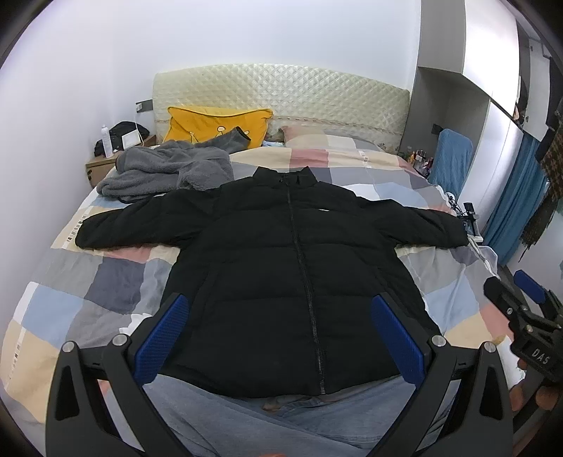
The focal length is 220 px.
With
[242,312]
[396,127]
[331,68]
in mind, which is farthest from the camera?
[396,127]

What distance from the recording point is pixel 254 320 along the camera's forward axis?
32.7cm

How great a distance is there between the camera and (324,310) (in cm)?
34.5

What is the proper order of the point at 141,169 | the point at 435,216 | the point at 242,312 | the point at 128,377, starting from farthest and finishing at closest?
1. the point at 141,169
2. the point at 435,216
3. the point at 242,312
4. the point at 128,377

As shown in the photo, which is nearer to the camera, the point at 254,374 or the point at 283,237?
the point at 254,374

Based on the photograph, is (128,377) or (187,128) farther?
(187,128)

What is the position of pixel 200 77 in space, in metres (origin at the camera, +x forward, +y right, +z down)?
(1.005, -0.476, -0.941)

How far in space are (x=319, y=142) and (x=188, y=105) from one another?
842mm

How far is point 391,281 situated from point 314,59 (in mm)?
1324

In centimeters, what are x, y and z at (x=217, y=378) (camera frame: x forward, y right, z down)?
(24.6, -8.7, 20.8)

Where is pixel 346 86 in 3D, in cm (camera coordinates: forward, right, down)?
(107.5, 42.0, -90.4)

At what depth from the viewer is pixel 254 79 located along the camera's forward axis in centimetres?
105.5

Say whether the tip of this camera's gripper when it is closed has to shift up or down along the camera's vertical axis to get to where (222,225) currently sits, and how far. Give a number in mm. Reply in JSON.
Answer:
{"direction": "up", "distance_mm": 50}

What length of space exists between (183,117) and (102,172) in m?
0.641

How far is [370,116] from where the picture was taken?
1.190 m

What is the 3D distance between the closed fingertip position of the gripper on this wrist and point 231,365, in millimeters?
215

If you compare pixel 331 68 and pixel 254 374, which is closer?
pixel 254 374

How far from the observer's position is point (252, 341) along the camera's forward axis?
0.296 metres

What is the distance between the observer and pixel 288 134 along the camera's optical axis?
1.174 meters

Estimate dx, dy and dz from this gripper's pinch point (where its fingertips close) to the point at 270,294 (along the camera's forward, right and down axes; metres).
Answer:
(0.241, -0.015, 0.075)

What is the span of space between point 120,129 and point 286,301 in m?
1.648

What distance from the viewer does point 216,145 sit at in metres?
1.015

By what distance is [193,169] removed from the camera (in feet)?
2.243

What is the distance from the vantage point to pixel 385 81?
1.087 m

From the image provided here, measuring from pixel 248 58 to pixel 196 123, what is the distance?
0.540 metres

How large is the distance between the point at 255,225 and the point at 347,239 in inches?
9.35

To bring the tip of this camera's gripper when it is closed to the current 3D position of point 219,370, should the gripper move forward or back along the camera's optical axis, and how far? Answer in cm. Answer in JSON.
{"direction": "forward", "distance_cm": 12.3}
